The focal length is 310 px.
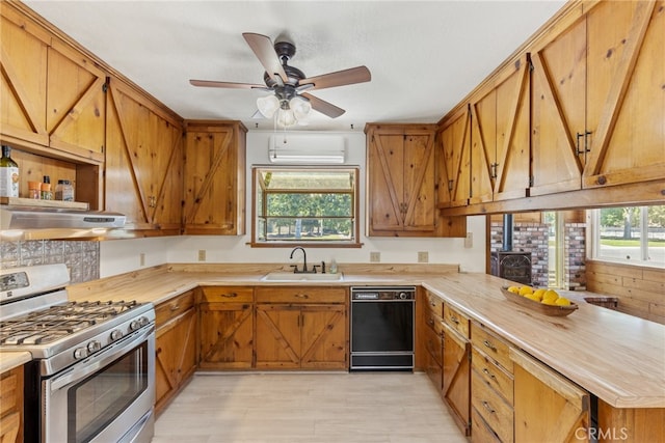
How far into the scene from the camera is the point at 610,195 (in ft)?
4.42

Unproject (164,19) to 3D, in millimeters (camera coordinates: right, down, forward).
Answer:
(-904, -1092, 1651)

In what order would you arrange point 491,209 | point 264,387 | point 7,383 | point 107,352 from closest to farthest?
point 7,383 → point 107,352 → point 491,209 → point 264,387

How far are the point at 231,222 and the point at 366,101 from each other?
6.27 ft

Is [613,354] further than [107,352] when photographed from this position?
No

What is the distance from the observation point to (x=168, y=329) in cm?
250

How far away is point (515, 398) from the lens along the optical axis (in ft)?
5.06

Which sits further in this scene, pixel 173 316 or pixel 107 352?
pixel 173 316

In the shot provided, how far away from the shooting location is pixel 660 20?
113cm

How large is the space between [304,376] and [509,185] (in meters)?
2.47

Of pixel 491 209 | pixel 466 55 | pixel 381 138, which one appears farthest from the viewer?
pixel 381 138

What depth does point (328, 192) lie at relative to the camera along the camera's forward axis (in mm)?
3820

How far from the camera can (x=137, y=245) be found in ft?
10.0

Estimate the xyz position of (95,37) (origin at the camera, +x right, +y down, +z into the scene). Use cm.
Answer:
(-143, -111, 184)

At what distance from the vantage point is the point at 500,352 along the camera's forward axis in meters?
1.70

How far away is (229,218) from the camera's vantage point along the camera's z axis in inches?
134

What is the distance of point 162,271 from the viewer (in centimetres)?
347

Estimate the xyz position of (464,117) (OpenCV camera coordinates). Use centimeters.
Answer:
(120, -94, 279)

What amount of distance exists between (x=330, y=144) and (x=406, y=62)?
5.40ft

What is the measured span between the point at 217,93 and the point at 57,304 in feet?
6.34

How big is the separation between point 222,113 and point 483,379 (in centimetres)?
318

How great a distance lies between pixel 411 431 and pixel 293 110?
2406mm

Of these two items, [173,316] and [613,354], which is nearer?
[613,354]
